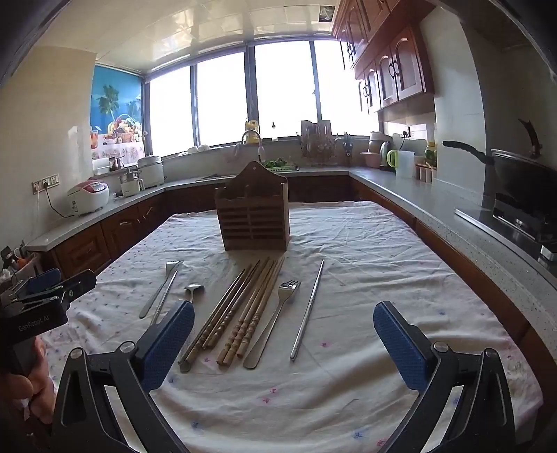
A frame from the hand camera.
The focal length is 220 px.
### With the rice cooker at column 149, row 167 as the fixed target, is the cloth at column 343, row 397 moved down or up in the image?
up

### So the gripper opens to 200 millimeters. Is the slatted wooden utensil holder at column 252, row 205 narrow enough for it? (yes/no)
yes

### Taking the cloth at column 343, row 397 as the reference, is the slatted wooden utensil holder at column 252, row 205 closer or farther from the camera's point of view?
farther

